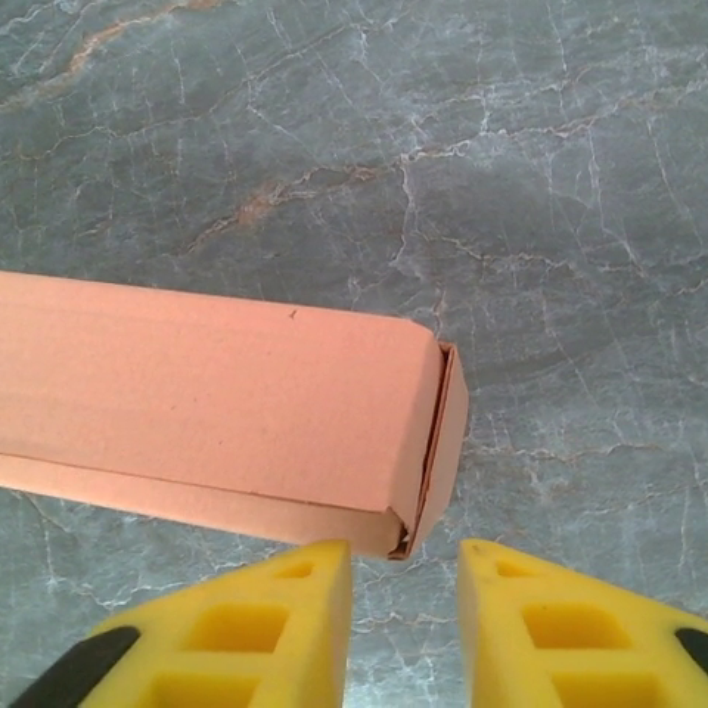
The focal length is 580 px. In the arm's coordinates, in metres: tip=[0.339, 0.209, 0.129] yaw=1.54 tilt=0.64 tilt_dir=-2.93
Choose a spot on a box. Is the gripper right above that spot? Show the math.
Box: at (162, 384)
Spot straight below the gripper: (420, 550)
Offset right in the picture ≈ -0.046 m
Offset up in the picture ≈ 0.031 m
Picture right, in the arm's axes = (cos(yaw), sin(yaw)) = (cos(1.54), sin(1.54)) = (0.031, 1.000)
Picture up, in the arm's axes = (-sin(yaw), cos(yaw)) = (-1.000, 0.031)
Move = offset right × picture right + offset up × picture up = -0.046 × (0.031, 1.000) + 0.031 × (-1.000, 0.031) = (-0.032, -0.045) m
New position = tip + move = (0.339, 0.209) + (-0.032, -0.045) = (0.307, 0.164) m
Length of the move = √((-0.032)² + (-0.045)²) = 0.055 m
Lined up (within 0.02 m)? 0.055 ≥ 0.02, so no
